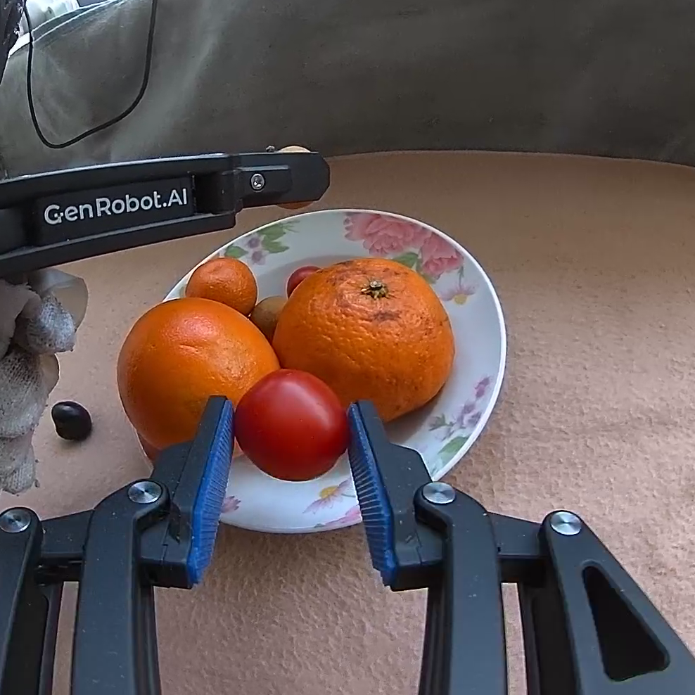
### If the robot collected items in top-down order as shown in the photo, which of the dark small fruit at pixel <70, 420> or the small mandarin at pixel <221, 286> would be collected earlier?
the small mandarin

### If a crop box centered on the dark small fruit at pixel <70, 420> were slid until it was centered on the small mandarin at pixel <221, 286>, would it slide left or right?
right

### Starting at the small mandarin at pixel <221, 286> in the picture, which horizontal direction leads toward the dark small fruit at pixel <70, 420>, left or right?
left

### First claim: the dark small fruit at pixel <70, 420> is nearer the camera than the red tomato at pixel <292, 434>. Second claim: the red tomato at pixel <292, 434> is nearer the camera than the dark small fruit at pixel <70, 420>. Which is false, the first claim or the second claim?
the first claim

